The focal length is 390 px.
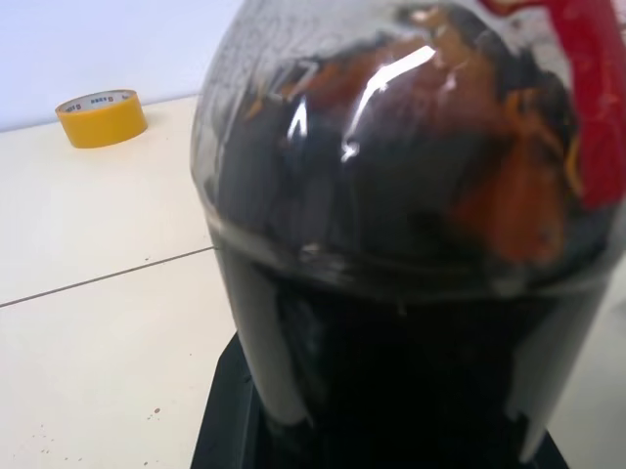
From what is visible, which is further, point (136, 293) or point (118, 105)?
point (118, 105)

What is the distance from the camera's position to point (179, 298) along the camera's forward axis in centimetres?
19.5

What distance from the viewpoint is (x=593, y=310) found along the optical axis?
10.4 centimetres

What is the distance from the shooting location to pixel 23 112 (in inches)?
18.75

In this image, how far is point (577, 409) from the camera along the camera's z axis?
5.13 inches

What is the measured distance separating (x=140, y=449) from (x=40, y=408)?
0.049 meters

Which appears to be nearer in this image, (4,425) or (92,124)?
(4,425)

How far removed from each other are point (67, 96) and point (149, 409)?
492mm

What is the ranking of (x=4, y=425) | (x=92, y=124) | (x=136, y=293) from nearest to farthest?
1. (x=4, y=425)
2. (x=136, y=293)
3. (x=92, y=124)

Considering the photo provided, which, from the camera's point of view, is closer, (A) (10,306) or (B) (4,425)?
(B) (4,425)

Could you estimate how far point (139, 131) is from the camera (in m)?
0.424

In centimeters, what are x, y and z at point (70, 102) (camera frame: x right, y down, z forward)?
(-27.7, -15.6, 43.0)

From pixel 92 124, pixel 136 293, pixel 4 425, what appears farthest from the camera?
pixel 92 124

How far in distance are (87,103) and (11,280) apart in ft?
0.951

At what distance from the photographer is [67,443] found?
0.134 metres

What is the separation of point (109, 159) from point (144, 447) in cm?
31.5

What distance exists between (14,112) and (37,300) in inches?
15.80

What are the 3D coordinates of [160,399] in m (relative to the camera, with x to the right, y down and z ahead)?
(-0.059, 0.062, 0.147)

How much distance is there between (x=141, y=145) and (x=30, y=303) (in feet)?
0.778

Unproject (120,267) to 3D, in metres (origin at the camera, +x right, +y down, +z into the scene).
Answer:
(-0.112, 0.016, 0.220)

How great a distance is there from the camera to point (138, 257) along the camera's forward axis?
0.744 feet

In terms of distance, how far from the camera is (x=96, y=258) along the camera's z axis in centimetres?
23.0

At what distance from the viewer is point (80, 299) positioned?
201 millimetres
